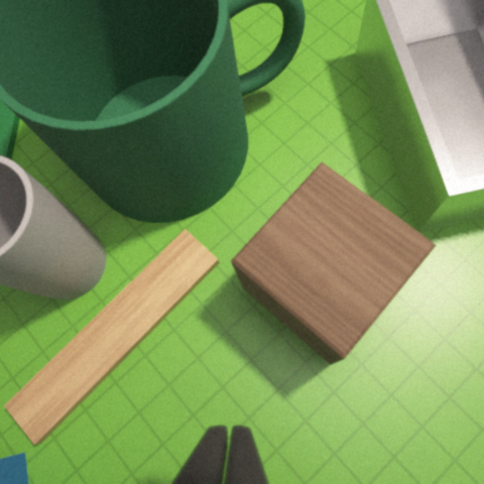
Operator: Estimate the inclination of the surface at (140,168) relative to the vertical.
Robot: 0 degrees
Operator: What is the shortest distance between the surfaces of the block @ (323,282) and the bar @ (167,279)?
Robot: 1.8 centimetres
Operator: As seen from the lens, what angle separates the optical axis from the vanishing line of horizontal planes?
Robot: 71 degrees
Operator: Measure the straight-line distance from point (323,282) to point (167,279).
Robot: 8.4 centimetres
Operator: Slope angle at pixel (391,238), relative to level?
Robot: 0 degrees
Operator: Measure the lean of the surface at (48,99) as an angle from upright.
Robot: 0 degrees
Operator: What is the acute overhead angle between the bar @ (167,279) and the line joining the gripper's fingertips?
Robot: 46 degrees
